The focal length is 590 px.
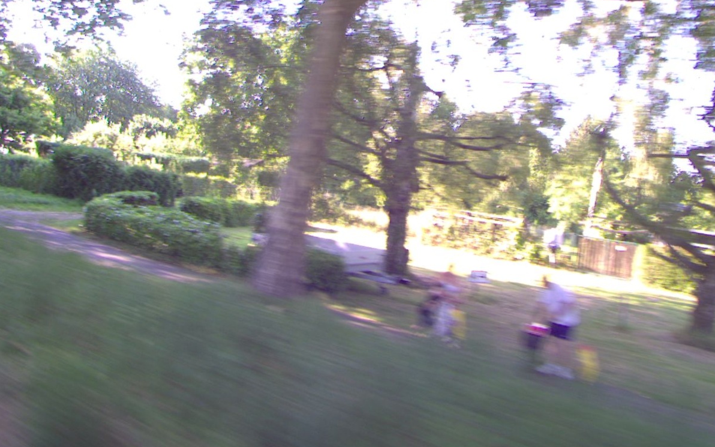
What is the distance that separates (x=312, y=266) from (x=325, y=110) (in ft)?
21.9

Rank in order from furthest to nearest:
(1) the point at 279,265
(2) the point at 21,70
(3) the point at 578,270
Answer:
1. (3) the point at 578,270
2. (2) the point at 21,70
3. (1) the point at 279,265

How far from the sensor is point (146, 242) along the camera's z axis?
54.3ft

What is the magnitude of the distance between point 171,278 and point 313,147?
7409 millimetres

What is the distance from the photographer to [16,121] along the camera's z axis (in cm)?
3730

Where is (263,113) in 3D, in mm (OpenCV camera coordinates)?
(-2361, -2673, 14870)

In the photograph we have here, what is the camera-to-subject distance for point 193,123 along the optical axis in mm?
17472

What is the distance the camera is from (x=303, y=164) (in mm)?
7135

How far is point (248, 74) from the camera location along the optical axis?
17.0 metres

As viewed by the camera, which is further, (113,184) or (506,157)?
(113,184)

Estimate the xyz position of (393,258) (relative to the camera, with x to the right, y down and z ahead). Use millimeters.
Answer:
(1072, 973, 17303)

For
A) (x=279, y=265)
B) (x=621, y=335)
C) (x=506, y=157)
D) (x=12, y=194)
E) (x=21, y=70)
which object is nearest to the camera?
(x=279, y=265)

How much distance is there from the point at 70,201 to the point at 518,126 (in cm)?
2092

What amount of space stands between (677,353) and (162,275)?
11119 millimetres

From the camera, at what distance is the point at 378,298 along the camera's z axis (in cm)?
1429

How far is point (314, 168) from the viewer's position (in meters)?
7.24

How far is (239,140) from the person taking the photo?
54.8ft

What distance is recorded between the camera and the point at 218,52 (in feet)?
44.0

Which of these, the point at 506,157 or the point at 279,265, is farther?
the point at 506,157

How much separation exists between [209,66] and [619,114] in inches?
433

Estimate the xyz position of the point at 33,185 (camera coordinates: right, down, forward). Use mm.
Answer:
(-15955, -1857, 29973)

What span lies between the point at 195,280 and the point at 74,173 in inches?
692

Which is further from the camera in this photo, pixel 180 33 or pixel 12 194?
pixel 12 194
